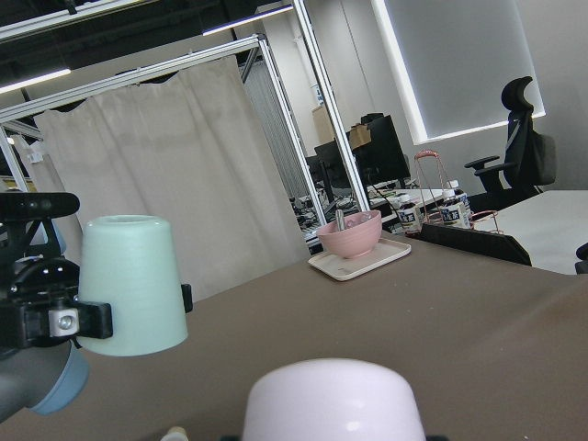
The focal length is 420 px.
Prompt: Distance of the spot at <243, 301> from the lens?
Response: 117.4 cm

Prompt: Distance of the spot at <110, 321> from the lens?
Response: 30.6 cm

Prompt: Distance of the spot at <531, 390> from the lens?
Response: 47.0 cm

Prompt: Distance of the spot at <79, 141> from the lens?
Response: 181.8 cm

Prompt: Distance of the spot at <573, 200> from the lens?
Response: 136.2 cm

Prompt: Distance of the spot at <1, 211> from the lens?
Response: 38.1 cm

